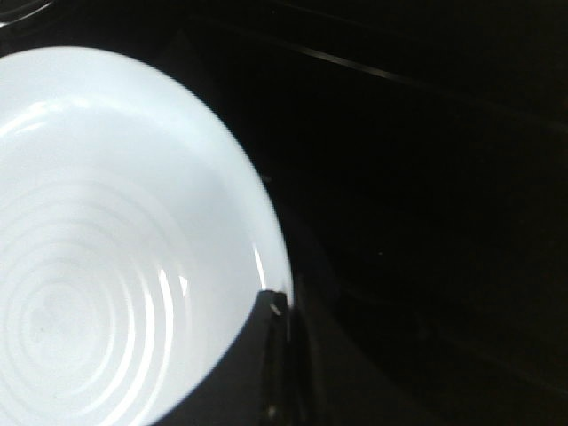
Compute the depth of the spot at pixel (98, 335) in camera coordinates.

about 13.8cm

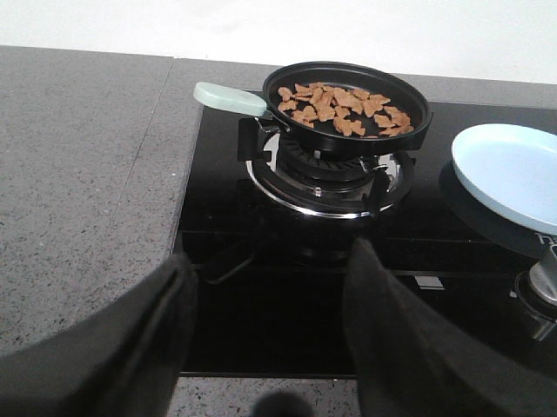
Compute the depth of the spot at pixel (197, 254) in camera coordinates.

about 36.7cm

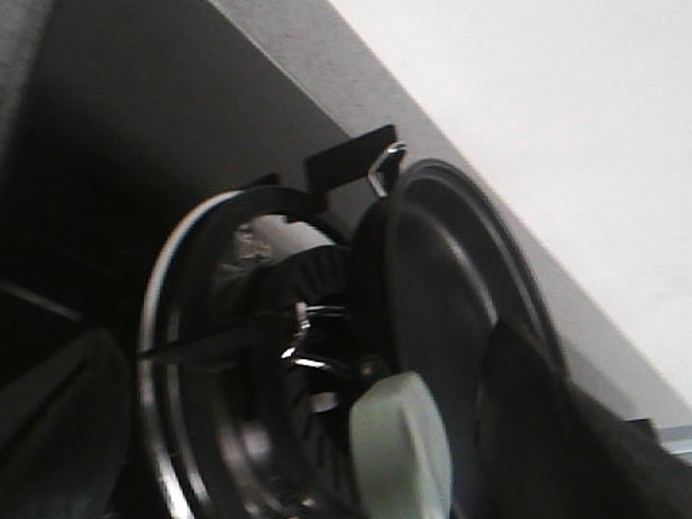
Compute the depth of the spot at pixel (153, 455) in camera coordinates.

about 23.3cm

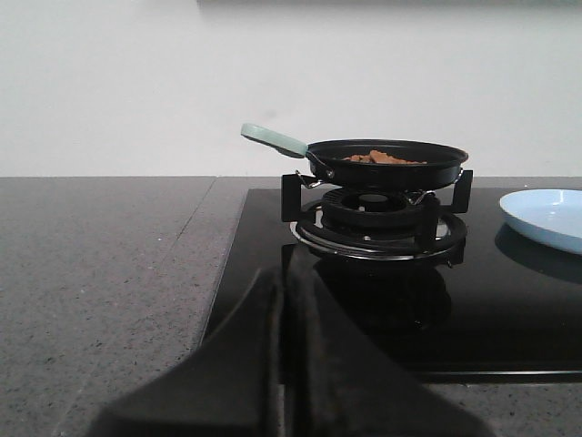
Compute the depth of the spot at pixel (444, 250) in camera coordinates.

about 42.6cm

